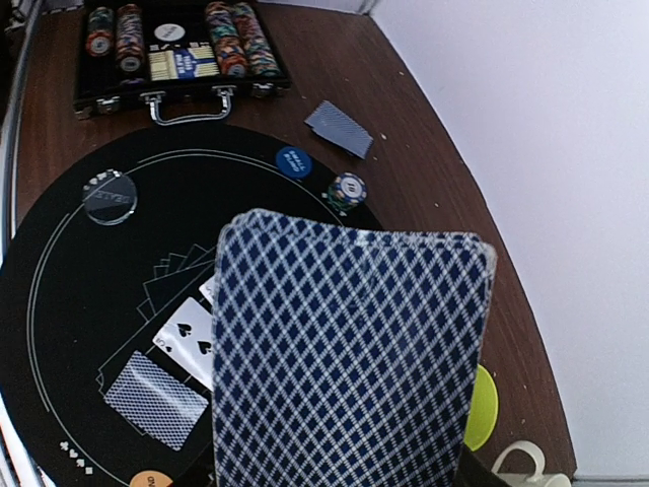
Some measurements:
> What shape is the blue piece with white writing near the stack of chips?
Round, like a disc
> What's the z-distance of the spot seen at (484, 408) from the camera in cm?
About 37.6 cm from the camera.
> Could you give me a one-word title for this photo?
Poker
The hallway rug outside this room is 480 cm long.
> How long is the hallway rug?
The hallway rug is 480 cm long.
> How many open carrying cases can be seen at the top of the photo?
Just one
> distance from camera to pixel (318, 349) in cm?
Roughly 6.8 cm from the viewpoint.
